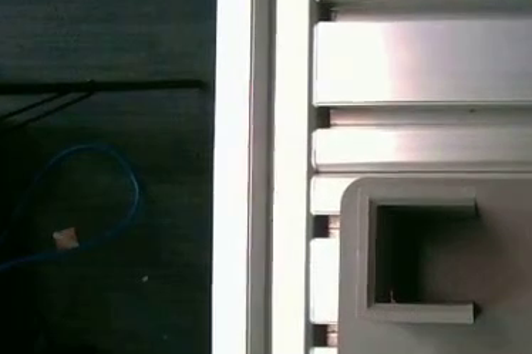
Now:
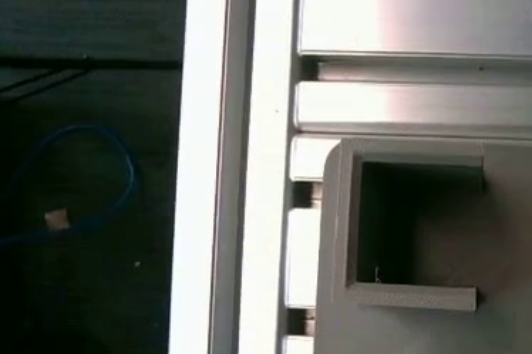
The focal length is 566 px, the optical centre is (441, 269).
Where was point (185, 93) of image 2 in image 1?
[218, 142]
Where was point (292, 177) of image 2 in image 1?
[312, 211]
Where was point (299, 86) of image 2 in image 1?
[316, 133]
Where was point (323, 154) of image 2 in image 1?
[339, 191]
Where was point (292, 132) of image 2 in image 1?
[311, 173]
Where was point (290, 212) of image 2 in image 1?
[312, 242]
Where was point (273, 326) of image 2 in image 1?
[301, 340]
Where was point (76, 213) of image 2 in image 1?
[83, 232]
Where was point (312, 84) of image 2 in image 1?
[327, 131]
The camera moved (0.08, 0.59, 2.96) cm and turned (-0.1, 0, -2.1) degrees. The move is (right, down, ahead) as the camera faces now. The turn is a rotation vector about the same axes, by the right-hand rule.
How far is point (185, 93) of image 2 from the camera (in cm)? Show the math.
In image 1: (218, 142)
Lens distortion: small
Corrected for the turn = (218, 142) rotated by (0.1, 0, 2.1) degrees = (223, 133)
Shift in y = 133 - 93 = 40 px
Pixels from centre = 133 - 269 = -136 px
Depth = (focal length · move down - pixels from centre · move ahead) / shift = (566 · 0.59 - (-136) · 2.96) / 40 = (333.94 - (-402.56)) / 40 = 736.5 / 40 = 18.4 cm
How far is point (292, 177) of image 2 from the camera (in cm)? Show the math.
In image 1: (312, 211)
Lens distortion: small
Corrected for the turn = (312, 211) rotated by (0.1, 0, 2.1) degrees = (314, 205)
Shift in y = 205 - 177 = 28 px
Pixels from centre = 205 - 269 = -64 px
Depth = (focal length · move down - pixels from centre · move ahead) / shift = (566 · 0.59 - (-64) · 2.96) / 28 = (333.94 - (-189.44)) / 28 = 523.38 / 28 = 18.7 cm
